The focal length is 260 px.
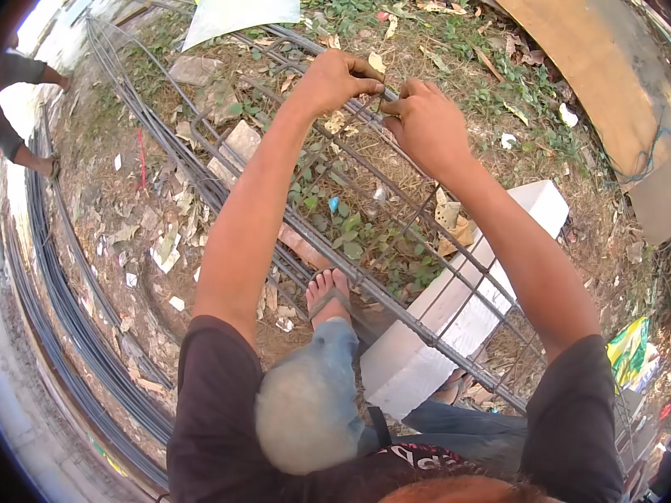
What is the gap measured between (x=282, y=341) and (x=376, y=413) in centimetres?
33.3

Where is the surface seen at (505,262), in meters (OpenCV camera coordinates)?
(0.183, 0.013, 0.235)

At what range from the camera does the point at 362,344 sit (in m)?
0.638

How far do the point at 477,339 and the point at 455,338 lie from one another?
0.165 ft

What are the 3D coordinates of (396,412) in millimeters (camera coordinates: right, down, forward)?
(116, 325, 434)

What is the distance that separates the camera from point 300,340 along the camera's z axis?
655 millimetres

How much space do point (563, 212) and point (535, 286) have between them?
0.368 meters

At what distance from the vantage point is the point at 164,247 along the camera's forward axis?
2.144 feet

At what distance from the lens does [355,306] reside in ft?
2.131

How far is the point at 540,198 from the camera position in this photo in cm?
39.2

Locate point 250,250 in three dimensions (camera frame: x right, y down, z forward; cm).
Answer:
(-9.1, 0.0, 26.5)

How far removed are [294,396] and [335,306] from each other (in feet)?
1.240

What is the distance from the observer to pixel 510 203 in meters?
0.227

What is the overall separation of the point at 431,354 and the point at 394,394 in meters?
0.107

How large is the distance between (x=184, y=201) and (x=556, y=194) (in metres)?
0.957

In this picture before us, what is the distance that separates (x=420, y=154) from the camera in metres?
0.256

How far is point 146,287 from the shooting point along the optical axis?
2.204 ft

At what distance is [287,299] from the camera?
0.647 meters
